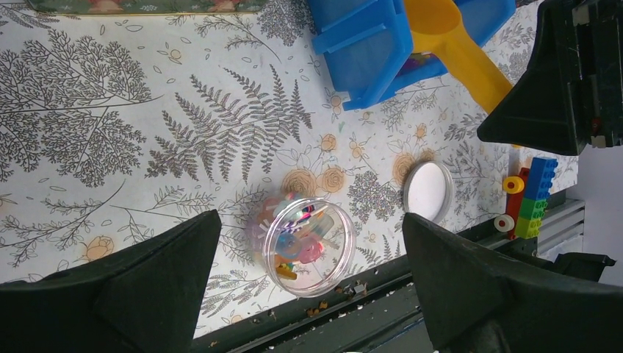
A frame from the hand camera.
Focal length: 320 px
1. how far to the round pale lid from the fingertips
Write numbers in words.
Thirty centimetres
2. Is the gripper to the left of the blue bin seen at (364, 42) in the image? Write 1 for yes and 0 for no.
1
3. How long is a straight line from the fingertips to the yellow scoop? Write numbers in words.
Twenty-one centimetres
